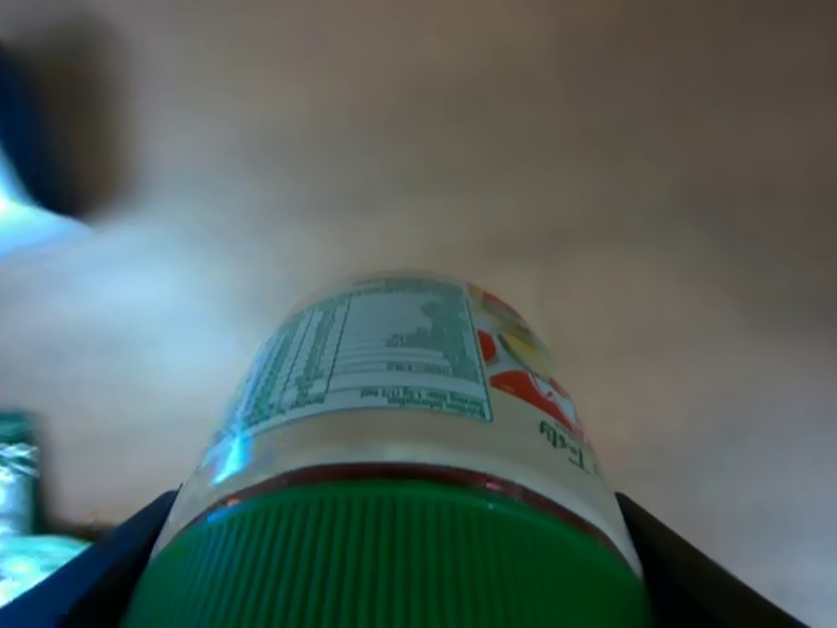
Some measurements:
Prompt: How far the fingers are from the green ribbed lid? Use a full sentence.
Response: The distance from the fingertips to the green ribbed lid is 1.6 inches.

